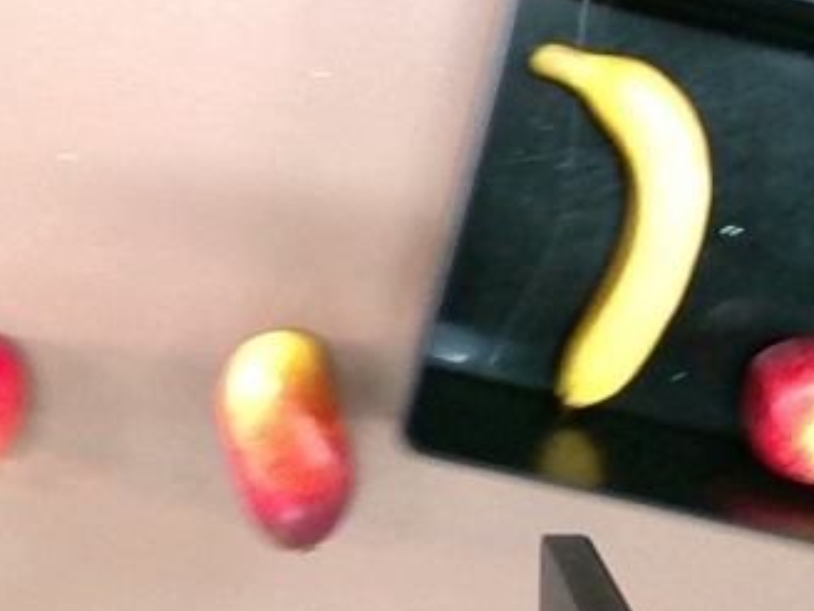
**Question:** If you rotated this photo by 180 degrees, would the banana at pixel (631, 222) be the lower of the two, compared with the oval red-and-yellow fruit at pixel (289, 435)?
**Answer:** Yes

**Question:** In a list sorted by increasing x-coordinate, would an object exactly at the image centre come before or after the banana at pixel (631, 222)?
**Answer:** Before

**Question:** Turning the camera which way, left or right, would fail to move the banana at pixel (631, 222) toward the centre of the frame?
**Answer:** Left

